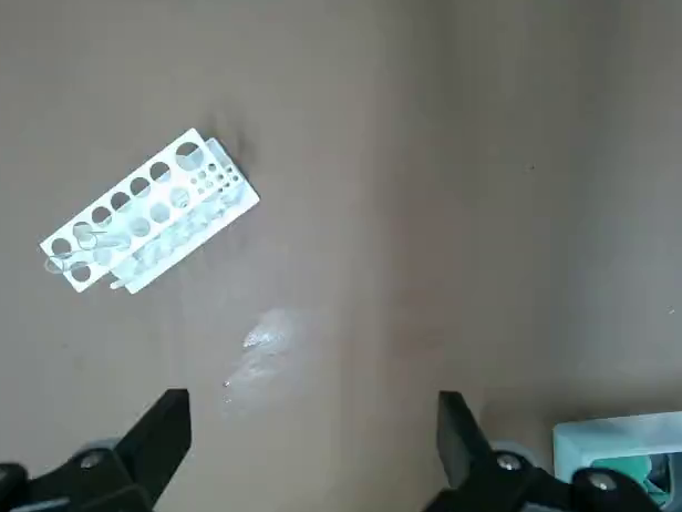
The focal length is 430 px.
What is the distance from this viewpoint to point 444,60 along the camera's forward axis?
0.546 meters

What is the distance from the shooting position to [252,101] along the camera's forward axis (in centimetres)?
55.0

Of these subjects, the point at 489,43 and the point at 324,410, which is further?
the point at 324,410

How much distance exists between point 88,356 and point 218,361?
7.28 inches

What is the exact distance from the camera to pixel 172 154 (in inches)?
18.34

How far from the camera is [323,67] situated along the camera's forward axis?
54.5cm

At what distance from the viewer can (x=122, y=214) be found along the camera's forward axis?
47.6cm

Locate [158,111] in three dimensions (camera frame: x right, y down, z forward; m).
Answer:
(-0.234, -0.186, 0.550)

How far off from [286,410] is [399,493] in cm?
21.8

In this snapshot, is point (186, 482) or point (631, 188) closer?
point (631, 188)

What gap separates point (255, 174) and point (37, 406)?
462 mm

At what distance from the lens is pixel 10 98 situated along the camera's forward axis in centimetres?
54.3

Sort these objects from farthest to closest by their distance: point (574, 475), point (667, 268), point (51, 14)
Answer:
1. point (667, 268)
2. point (51, 14)
3. point (574, 475)

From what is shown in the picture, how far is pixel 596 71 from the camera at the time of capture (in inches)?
21.71

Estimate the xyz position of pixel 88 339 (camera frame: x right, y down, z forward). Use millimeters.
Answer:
(-356, 118, 597)

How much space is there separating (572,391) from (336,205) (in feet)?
1.442

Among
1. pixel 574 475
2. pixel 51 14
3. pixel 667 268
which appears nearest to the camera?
pixel 574 475

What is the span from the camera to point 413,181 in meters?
0.570

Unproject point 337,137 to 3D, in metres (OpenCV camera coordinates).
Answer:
(-0.005, -0.153, 0.560)

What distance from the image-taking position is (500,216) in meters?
0.580

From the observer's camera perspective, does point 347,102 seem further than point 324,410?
No

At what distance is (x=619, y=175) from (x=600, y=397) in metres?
0.320

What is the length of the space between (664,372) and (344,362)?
0.467 meters
